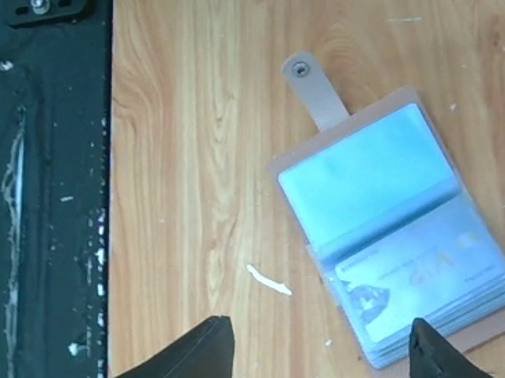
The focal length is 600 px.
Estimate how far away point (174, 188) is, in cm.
40.0
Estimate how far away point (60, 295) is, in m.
0.399
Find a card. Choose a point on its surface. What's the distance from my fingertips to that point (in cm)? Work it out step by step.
Where the fingertips would meet: at (314, 332), depth ≈ 14.9 cm
Card: at (418, 275), depth ≈ 34.3 cm
Ahead = object depth − fingertip depth = 34.3 − 14.9 = 19.4 cm
Right of the fingertips ≈ 5.2 cm
Down from the fingertips ≈ -0.8 cm
Straight-line distance = √(ahead² + right² + down²) = √(19.4² + 5.2² + (-0.8)²) = 20.1 cm
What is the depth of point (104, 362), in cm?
38.7
